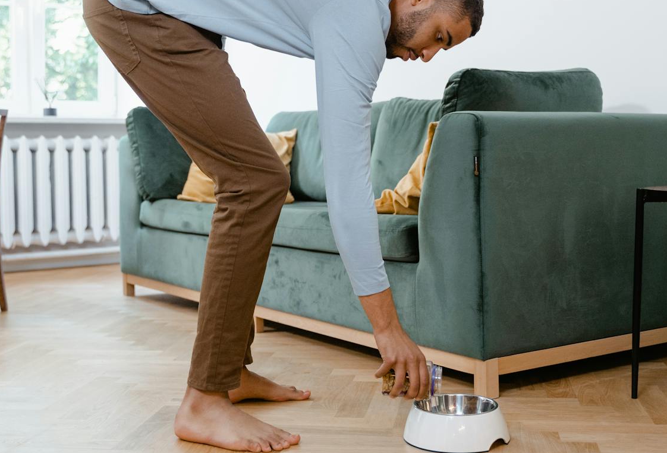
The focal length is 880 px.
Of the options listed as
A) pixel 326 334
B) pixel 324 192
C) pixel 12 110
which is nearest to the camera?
pixel 326 334

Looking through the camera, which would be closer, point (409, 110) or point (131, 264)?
point (409, 110)

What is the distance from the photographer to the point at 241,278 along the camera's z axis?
1678 mm

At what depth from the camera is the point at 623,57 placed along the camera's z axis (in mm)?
2749

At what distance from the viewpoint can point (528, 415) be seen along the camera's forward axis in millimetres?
1928

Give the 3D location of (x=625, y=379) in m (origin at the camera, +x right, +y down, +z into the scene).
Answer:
(0.72, 0.38, 2.23)

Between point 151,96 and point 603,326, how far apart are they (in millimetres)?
1288

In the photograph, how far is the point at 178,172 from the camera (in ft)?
11.7

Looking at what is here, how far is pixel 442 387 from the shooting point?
2.20 m

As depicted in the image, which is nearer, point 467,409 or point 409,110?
point 467,409

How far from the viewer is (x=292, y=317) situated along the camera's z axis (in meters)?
2.73

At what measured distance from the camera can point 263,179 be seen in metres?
1.66

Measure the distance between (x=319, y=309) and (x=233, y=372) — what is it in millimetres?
860

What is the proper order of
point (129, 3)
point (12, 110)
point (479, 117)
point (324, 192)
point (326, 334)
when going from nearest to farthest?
1. point (129, 3)
2. point (479, 117)
3. point (326, 334)
4. point (324, 192)
5. point (12, 110)

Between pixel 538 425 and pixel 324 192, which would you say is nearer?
pixel 538 425

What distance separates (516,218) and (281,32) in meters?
0.77

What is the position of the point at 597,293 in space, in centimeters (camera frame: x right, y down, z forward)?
(66, 17, 224)

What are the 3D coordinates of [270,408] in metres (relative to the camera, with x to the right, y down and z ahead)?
(-0.14, 0.40, 1.99)

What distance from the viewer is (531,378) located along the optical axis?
7.40 feet

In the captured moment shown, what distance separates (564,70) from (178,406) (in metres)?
1.42

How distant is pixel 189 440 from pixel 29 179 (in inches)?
119

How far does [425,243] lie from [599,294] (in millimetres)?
483

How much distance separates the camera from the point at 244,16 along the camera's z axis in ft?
5.32
